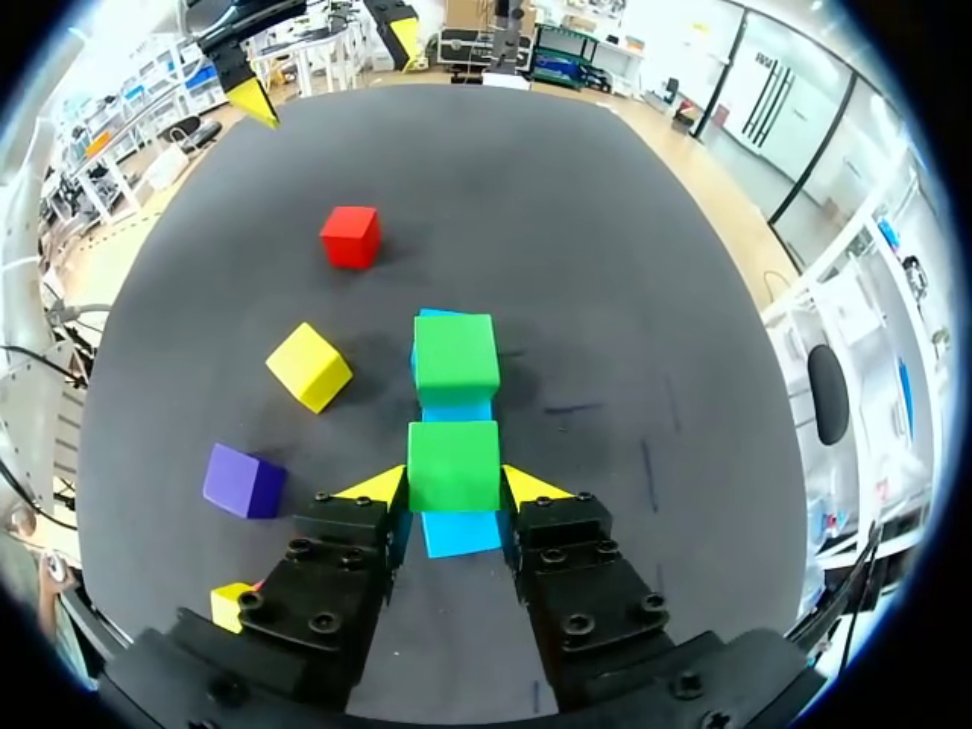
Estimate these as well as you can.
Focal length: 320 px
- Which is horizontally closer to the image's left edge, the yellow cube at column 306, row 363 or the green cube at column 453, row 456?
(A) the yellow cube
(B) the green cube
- (A) the yellow cube
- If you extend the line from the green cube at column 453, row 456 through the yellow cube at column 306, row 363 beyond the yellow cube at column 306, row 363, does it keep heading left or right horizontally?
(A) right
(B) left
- (B) left
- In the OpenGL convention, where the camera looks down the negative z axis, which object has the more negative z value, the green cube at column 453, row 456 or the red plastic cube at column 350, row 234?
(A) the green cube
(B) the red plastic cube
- (B) the red plastic cube
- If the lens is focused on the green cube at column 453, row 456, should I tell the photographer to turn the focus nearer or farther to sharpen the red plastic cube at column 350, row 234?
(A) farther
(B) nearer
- (A) farther
